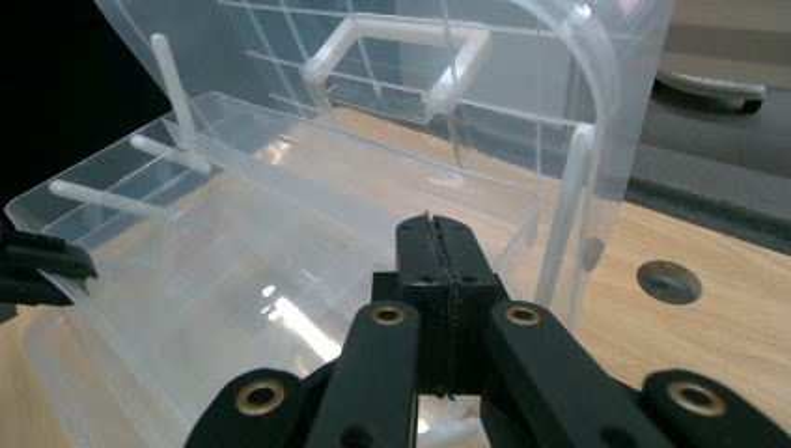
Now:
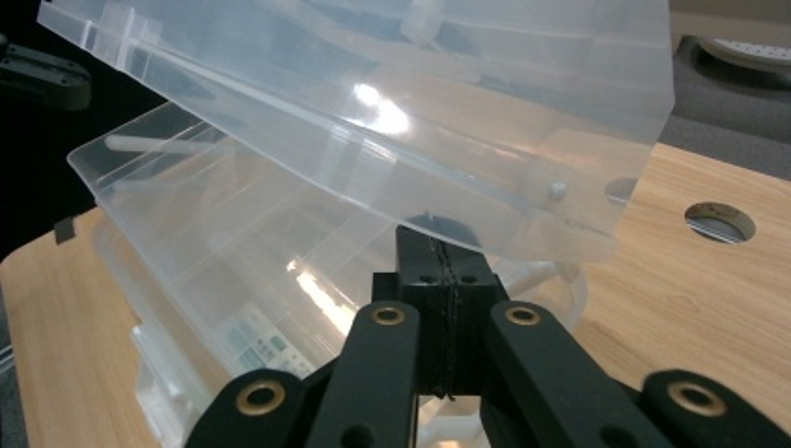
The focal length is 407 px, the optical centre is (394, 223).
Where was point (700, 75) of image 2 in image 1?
[654, 102]
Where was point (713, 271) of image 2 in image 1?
[665, 336]
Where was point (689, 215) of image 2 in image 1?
[641, 274]
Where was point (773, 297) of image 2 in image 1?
[721, 363]
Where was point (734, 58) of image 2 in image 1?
[682, 86]
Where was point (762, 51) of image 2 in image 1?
[705, 79]
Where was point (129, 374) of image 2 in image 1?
out of view
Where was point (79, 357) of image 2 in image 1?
out of view
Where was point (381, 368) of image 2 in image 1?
on the gripper
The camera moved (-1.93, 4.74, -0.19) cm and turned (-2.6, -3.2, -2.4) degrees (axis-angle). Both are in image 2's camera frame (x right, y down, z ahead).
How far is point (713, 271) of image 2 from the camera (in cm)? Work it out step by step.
In image 1: (665, 336)
Lens distortion: small
Corrected for the turn = (665, 336) rotated by (2.6, 3.2, 2.4) degrees = (691, 332)
Shift in y = 332 - 271 = 61 px
Pixels from centre = 332 - 223 = 109 px
Depth = (focal length * move down - pixels from centre * move ahead) / shift = (407 * 4.74 - 109 * (-0.19)) / 61 = (1929.18 - (-20.71)) / 61 = 1949.89 / 61 = 32.0 cm
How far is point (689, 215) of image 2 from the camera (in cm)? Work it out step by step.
In image 1: (641, 274)
Lens distortion: small
Corrected for the turn = (641, 274) rotated by (2.6, 3.2, 2.4) degrees = (670, 268)
Shift in y = 268 - 215 = 53 px
Pixels from centre = 268 - 223 = 45 px
Depth = (focal length * move down - pixels from centre * move ahead) / shift = (407 * 4.74 - 45 * (-0.19)) / 53 = (1929.18 - (-8.55)) / 53 = 1937.73 / 53 = 36.6 cm
